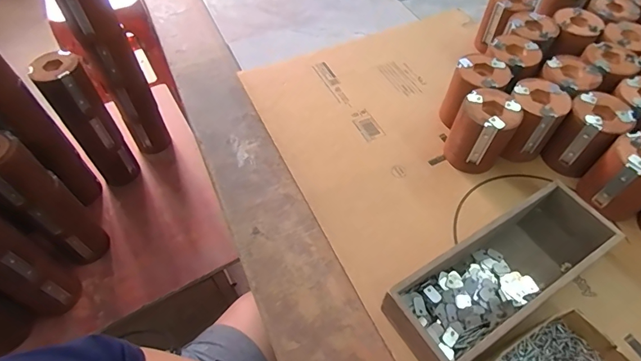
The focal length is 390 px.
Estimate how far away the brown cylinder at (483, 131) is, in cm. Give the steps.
Endpoints: (502, 91), (461, 172)
Physical span ≈ 13.1 cm
Apparent span = √((502 − 461)² + (172 − 91)²) = 91 px
Distance from the camera = focal length × physical span ÷ apparent span = 390 × 13.1 ÷ 91 = 56.1 cm
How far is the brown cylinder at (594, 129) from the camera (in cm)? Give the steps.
Endpoints: (547, 165), (619, 98)
Physical span ≈ 14.3 cm
Apparent span = √((619 − 547)² + (165 − 98)²) = 98 px
Distance from the camera = focal length × physical span ÷ apparent span = 390 × 14.3 ÷ 98 = 56.9 cm
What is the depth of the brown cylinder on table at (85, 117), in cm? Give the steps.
Endpoints: (43, 54), (135, 178)
Physical span ≈ 30.7 cm
Apparent span = √((135 − 43)² + (178 − 54)²) = 154 px
Distance from the camera = focal length × physical span ÷ apparent span = 390 × 30.7 ÷ 154 = 77.7 cm
